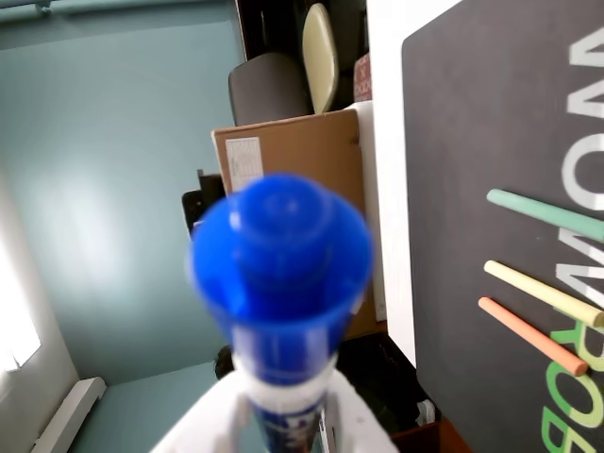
Prompt: Which is closer to the camera if you compare the spot at pixel [43, 436] and the spot at pixel [517, 403]? Answer in JSON.
Response: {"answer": "spot at pixel [517, 403]"}

Prompt: Would you say the spot at pixel [476, 340] sits under 0.6 m away from the camera? Answer in JSON.
Response: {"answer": true}

Prompt: which one is more distant the spot at pixel [511, 335] or the spot at pixel [75, 379]
Answer in JSON.
Response: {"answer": "spot at pixel [75, 379]"}

Prompt: How far away does the spot at pixel [120, 85] sit from the point where this was shot in meters? Answer in JSON.
Response: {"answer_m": 2.14}

Prompt: Work out how far the spot at pixel [123, 204] is from the camera's viewpoint. Answer in meters. Answer in JSON.
Response: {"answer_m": 2.34}

Prompt: Please give distance of the spot at pixel [123, 204] from the spot at pixel [43, 436]. Answer in meters. Answer in JSON.
Response: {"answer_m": 1.68}

